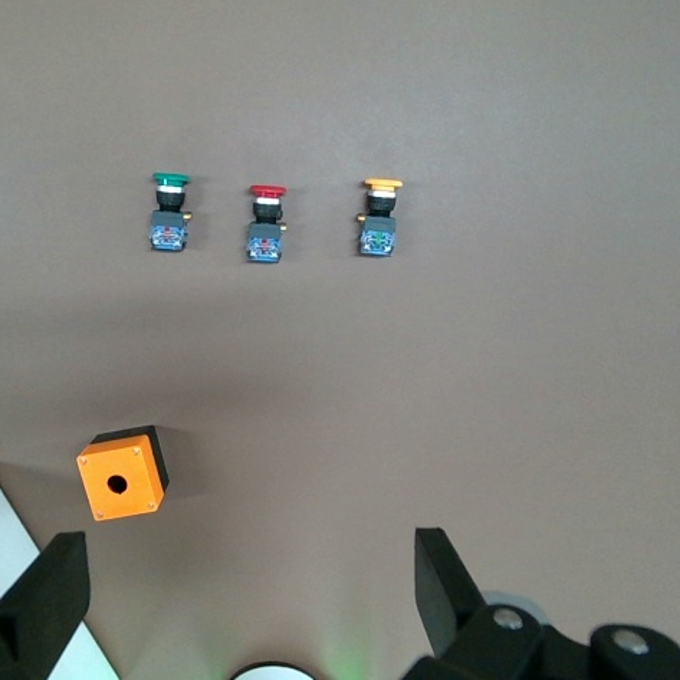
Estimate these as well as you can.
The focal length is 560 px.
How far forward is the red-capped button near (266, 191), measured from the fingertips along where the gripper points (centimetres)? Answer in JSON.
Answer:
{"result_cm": 41.8}
